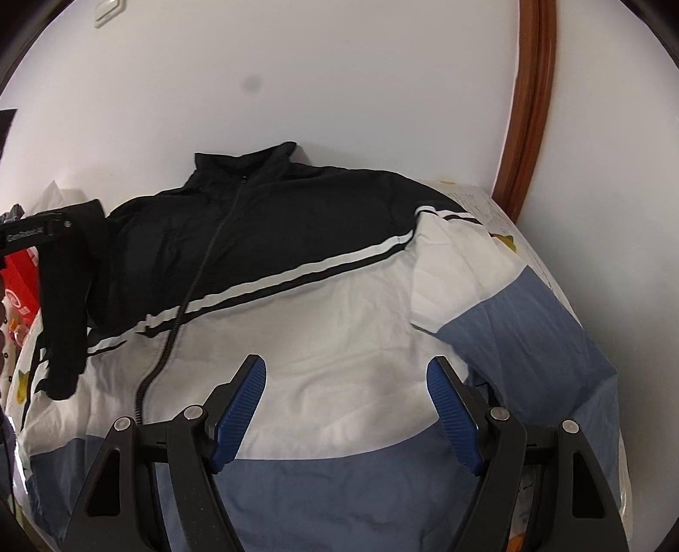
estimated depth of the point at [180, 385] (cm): 18
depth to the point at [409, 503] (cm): 13
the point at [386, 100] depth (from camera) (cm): 38
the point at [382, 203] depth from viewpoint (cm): 38
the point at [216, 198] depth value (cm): 42
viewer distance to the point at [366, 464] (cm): 15
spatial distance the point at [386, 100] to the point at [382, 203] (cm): 20
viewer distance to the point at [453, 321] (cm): 19
